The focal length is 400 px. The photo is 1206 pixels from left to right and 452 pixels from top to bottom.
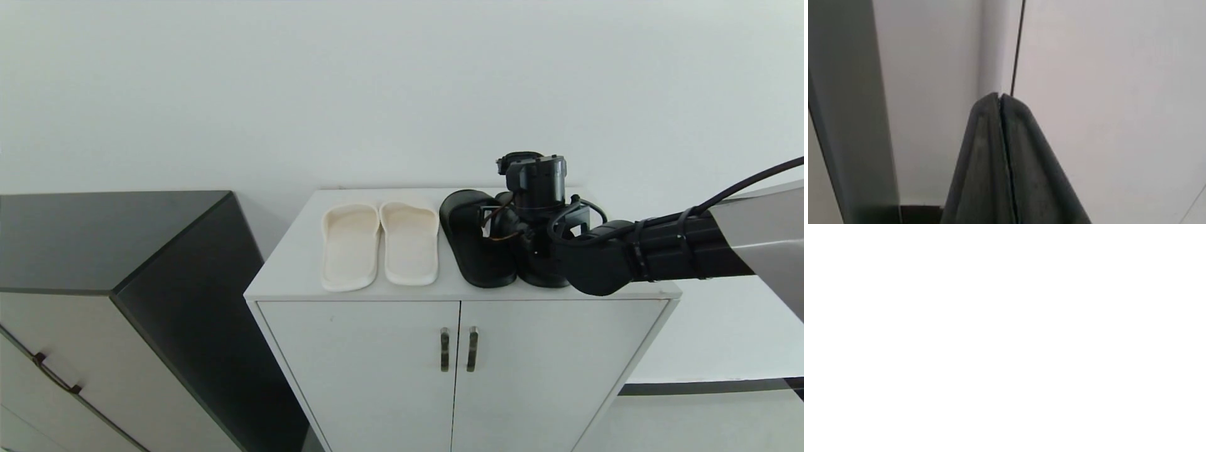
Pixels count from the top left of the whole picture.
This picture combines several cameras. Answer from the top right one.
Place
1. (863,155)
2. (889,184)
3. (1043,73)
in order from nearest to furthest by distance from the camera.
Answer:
(1043,73) < (863,155) < (889,184)

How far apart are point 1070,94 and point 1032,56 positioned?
55 mm

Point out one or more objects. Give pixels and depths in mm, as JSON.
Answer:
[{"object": "white cabinet", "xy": [1139, 119], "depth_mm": 404}]

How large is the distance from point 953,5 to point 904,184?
395mm

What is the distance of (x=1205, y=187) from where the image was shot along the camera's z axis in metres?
0.48

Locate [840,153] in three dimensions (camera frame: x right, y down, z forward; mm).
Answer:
(-182, 44, 417)

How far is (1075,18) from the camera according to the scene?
0.33 meters

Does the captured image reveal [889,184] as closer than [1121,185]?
No

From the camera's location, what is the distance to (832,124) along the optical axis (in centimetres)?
39.4

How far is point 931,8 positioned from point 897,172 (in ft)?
1.15

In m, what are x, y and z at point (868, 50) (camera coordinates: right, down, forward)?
(-0.194, -0.086, 0.542)

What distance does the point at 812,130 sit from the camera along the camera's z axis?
1.213 feet

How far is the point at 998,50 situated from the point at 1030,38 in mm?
50

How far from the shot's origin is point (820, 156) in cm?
39.1

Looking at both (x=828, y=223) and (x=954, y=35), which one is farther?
(x=954, y=35)

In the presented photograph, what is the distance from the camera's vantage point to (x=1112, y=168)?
1.448 ft

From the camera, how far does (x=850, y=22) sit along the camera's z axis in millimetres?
454

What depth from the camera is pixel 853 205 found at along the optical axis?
468 mm
